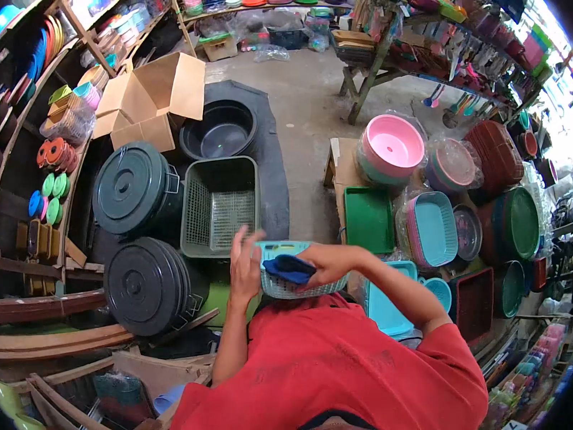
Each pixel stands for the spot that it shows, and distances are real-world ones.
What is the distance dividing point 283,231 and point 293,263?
1138 mm

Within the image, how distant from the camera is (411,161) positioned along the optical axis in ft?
3.023

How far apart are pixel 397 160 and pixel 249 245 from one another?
2.600 feet

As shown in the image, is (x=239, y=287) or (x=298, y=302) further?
(x=298, y=302)

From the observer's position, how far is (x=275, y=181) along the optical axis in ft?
5.487

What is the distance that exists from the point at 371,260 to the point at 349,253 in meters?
0.043

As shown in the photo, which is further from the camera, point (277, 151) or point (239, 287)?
point (277, 151)

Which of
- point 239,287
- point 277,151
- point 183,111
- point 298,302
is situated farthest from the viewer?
point 277,151

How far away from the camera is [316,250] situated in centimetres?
40.6

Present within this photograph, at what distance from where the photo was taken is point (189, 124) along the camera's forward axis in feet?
4.384

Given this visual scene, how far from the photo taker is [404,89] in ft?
7.360

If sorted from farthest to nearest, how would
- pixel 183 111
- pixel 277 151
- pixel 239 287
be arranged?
pixel 277 151 → pixel 183 111 → pixel 239 287

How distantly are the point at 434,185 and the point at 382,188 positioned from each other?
291 mm

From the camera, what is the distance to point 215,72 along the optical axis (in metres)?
2.012

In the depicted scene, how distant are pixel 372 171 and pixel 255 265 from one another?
0.751 metres

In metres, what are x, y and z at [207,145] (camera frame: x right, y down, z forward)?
(-0.583, -0.515, 1.514)

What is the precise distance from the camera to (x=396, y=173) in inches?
36.72

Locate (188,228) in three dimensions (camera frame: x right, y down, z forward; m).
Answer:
(-0.563, 0.080, 1.182)

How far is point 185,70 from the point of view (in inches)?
51.12

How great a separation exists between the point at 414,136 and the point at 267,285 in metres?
0.929

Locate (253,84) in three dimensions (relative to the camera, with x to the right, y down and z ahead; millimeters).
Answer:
(-316, -1304, 1913)

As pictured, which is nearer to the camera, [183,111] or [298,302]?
[298,302]

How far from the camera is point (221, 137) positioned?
155.3cm
